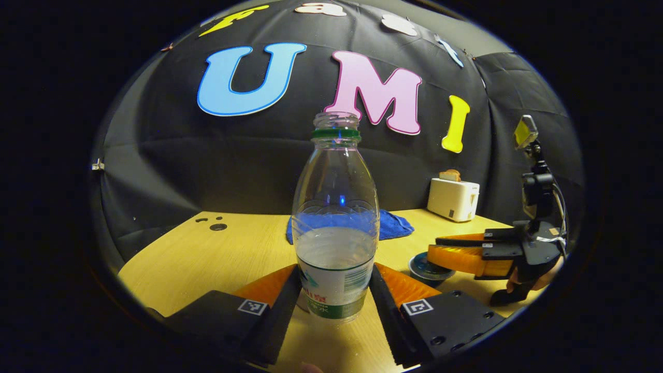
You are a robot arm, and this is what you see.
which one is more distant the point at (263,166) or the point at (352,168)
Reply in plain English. The point at (263,166) is further.
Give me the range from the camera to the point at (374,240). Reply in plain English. The camera is 107 millimeters from the point at (374,240).
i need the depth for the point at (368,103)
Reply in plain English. Depth: 441 millimeters.
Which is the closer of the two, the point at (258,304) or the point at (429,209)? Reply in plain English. The point at (258,304) is closer.
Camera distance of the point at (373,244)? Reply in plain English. It's about 107 millimeters away.
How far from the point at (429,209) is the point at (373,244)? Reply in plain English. Approximately 689 millimeters.
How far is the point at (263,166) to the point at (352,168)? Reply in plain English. Around 422 millimeters, point to point.
